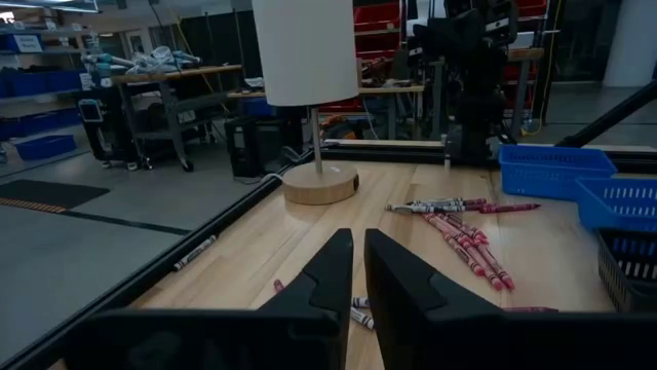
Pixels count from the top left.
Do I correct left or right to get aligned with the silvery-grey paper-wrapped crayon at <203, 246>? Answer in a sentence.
Horizontally, the silvery-grey paper-wrapped crayon at <203, 246> is offset from the gripper to the left.
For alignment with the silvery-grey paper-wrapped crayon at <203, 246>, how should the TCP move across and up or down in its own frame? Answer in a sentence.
The alignment correction needed for the silvery-grey paper-wrapped crayon at <203, 246> in the gripper's own frame is 7.3 inches left and 6.9 inches down.
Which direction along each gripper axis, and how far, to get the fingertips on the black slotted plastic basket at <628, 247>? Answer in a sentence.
The hand-frame displacement from the fingertips to the black slotted plastic basket at <628, 247> is 11.4 inches right, 4.5 inches down and 7.7 inches forward.
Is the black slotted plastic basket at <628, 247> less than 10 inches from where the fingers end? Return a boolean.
False
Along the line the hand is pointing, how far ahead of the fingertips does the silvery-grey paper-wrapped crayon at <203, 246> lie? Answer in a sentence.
Projected onto the approach axis, the distance from the fingertips to the silvery-grey paper-wrapped crayon at <203, 246> comes to 12.0 inches.
